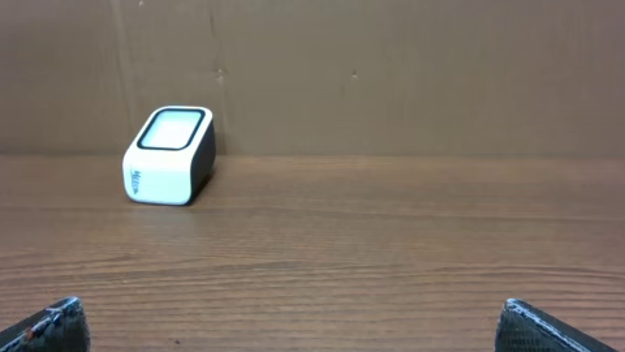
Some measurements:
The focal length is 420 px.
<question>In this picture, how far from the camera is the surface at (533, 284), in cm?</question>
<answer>Looks like 38.1 centimeters.</answer>
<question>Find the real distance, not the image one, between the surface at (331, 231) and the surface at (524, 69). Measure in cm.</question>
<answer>Approximately 35.6 centimeters.</answer>
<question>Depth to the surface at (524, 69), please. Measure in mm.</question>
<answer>About 581 millimeters from the camera.</answer>
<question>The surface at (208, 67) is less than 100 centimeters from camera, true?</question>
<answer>Yes.</answer>
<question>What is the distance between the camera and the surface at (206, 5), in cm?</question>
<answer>Around 56.4 centimeters.</answer>
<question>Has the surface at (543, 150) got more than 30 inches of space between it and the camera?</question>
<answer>No.</answer>
